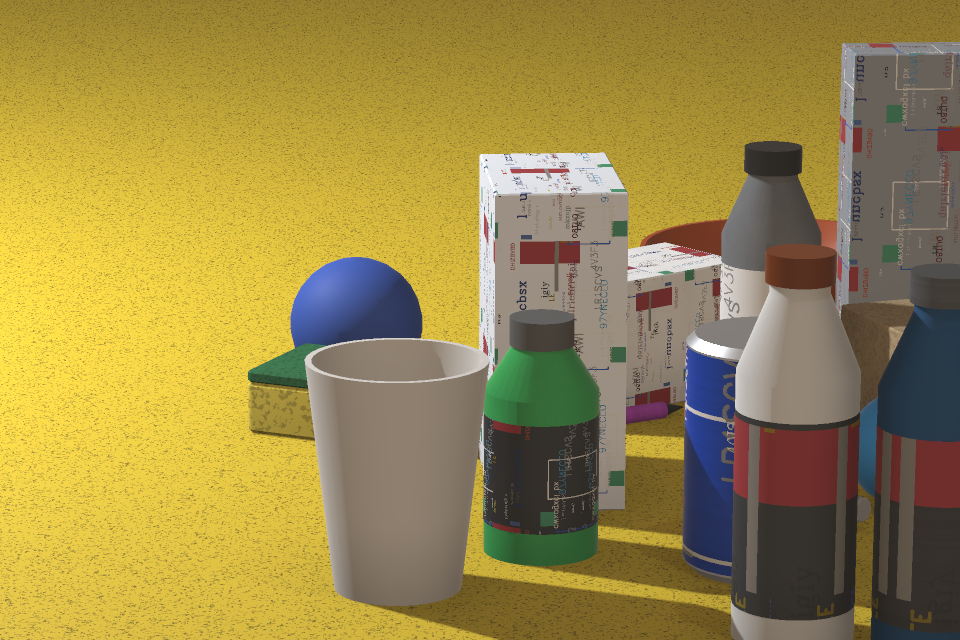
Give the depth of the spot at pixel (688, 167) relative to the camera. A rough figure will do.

Roughly 256 cm from the viewpoint.

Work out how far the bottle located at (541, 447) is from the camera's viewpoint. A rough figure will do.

Looks like 162 cm.

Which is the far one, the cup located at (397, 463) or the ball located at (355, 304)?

The farther one is the ball.

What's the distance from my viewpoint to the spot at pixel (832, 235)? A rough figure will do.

The spot at pixel (832, 235) sits about 216 cm away.

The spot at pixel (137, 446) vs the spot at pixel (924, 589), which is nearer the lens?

The spot at pixel (924, 589) is closer to the camera.

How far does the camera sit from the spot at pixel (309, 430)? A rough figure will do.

About 184 cm.

